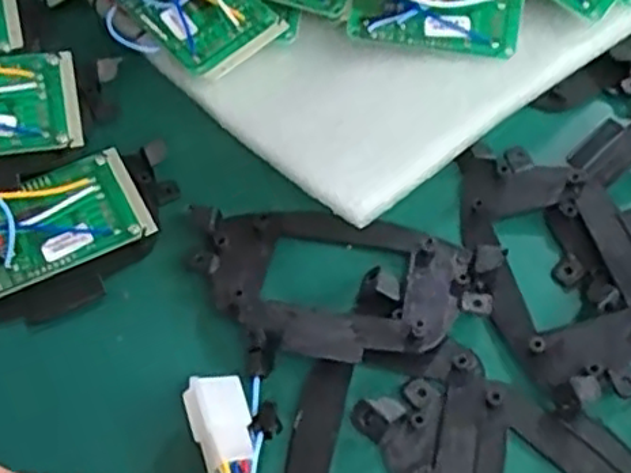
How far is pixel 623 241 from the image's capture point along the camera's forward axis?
320 millimetres

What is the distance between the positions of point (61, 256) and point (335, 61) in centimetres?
14.9

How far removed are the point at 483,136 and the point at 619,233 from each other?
0.068m

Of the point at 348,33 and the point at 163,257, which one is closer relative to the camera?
the point at 163,257

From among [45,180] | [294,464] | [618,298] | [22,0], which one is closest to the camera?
[294,464]

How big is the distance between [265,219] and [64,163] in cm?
9.0

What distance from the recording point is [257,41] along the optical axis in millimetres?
370

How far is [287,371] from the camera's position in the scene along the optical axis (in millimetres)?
295

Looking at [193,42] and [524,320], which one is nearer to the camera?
[524,320]

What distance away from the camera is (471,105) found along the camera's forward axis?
339 millimetres

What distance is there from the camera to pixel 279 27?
376 millimetres

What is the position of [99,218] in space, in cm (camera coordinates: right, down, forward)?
(-8.9, -0.8, 33.1)

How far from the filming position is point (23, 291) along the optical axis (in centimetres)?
31.3

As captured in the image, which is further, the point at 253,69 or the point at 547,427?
the point at 253,69

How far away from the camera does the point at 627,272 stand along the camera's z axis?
31.3 centimetres

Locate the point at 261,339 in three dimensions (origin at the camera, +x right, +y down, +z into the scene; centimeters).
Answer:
(-2.0, 3.8, 29.7)

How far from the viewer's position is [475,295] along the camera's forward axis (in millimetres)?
309

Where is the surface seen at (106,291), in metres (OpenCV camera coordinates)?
(-0.083, 0.022, 0.317)

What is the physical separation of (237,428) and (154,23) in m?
0.200

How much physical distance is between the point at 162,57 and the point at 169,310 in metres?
0.126

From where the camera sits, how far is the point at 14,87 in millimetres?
349

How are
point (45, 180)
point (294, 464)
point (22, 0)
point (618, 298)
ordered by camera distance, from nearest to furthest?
1. point (294, 464)
2. point (618, 298)
3. point (45, 180)
4. point (22, 0)

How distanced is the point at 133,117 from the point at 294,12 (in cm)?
9.5
